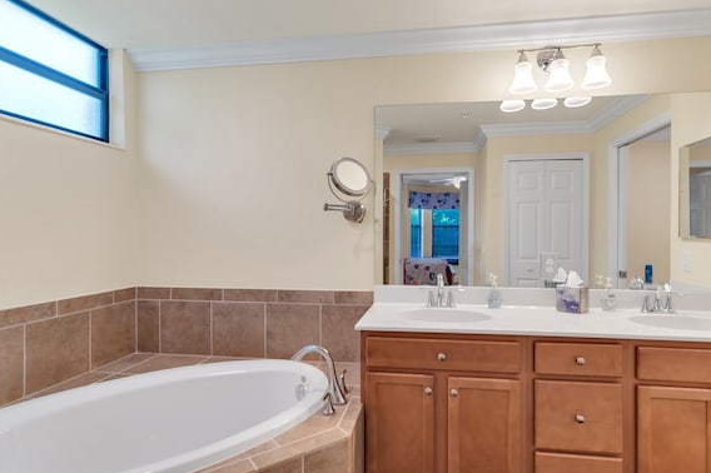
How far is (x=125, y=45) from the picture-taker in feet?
7.57

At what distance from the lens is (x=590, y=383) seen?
4.99 ft

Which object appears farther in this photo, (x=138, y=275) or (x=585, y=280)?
(x=138, y=275)

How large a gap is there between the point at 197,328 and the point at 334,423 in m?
1.29

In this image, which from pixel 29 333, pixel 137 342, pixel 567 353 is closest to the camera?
pixel 567 353

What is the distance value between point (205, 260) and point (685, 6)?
2.92 metres

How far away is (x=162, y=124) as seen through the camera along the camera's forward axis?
7.96 ft

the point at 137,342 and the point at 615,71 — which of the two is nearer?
the point at 615,71

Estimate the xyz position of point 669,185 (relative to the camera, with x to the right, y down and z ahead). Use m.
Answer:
(1.68, -0.27, 1.93)

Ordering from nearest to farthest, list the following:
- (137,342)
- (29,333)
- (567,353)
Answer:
(567,353) → (29,333) → (137,342)

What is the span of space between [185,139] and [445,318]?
1908 millimetres

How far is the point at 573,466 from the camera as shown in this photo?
1527 mm

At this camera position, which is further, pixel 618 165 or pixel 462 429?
pixel 618 165

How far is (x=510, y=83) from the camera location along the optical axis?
6.69ft

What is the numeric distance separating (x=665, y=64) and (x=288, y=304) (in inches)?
96.3

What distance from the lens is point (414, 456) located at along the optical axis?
165cm

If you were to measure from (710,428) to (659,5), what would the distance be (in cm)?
191

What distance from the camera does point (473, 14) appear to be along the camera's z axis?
73.6 inches

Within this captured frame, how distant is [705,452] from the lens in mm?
1422

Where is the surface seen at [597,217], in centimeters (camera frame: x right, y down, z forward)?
(134, -11, 200)

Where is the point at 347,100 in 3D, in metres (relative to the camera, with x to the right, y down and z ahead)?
(-0.04, -0.80, 2.22)

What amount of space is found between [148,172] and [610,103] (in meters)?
2.75

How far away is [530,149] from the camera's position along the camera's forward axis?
2.08 m
